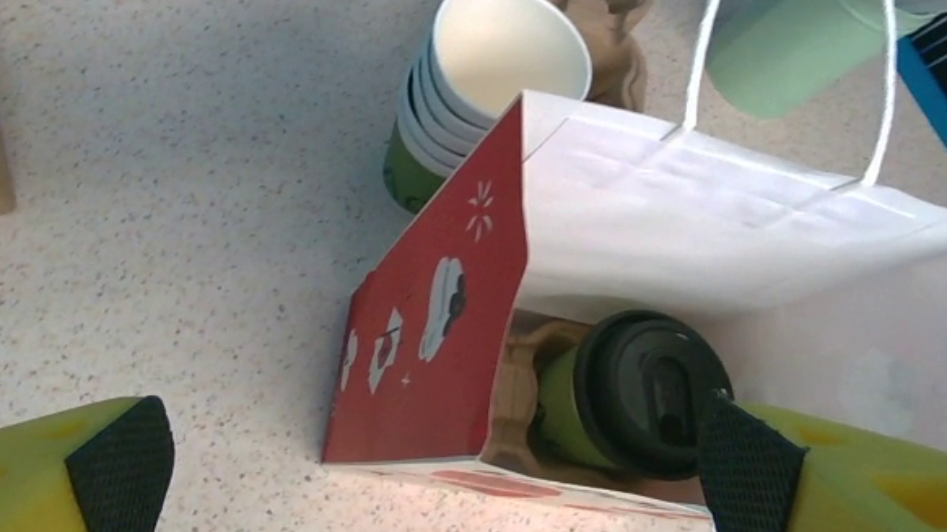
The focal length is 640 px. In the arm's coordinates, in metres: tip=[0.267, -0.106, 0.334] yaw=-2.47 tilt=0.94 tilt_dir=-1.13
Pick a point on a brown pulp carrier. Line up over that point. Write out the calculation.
Brown pulp carrier: at (521, 388)
Where the gripper would land: (273, 471)
Error right in the image ≈ 0.141 m
Error up in the image ≈ 0.049 m
Image right, in the arm's axes = (cos(yaw), sin(yaw)) = (cos(-2.47), sin(-2.47)) = (-0.783, -0.622)
Image up, in the arm's axes = (-sin(yaw), cos(yaw)) = (0.622, -0.783)
Move = error right * image right + error up * image up = 0.141 * (-0.783, -0.622) + 0.049 * (0.622, -0.783) = (-0.080, -0.126) m
Target = tip + move = (0.267, -0.106) + (-0.080, -0.126) = (0.187, -0.232) m
Distance to move = sqrt((-0.080)^2 + (-0.126)^2) = 0.149 m
Lined up before moving (within 0.02 m)? 0.149 >= 0.02, so no
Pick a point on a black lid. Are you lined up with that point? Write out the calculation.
Black lid: at (630, 396)
Where the gripper would land: (273, 471)
Error right in the image ≈ 0.162 m
Error up in the image ≈ 0.035 m
Image right, in the arm's axes = (cos(yaw), sin(yaw)) = (cos(-2.47), sin(-2.47)) = (-0.783, -0.622)
Image up, in the arm's axes = (-sin(yaw), cos(yaw)) = (0.622, -0.783)
Move = error right * image right + error up * image up = 0.162 * (-0.783, -0.622) + 0.035 * (0.622, -0.783) = (-0.105, -0.128) m
Target = tip + move = (0.267, -0.106) + (-0.105, -0.128) = (0.162, -0.234) m
Distance to move = sqrt((-0.105)^2 + (-0.128)^2) = 0.166 m
Lined up (within 0.02 m)? 0.166 >= 0.02, so no
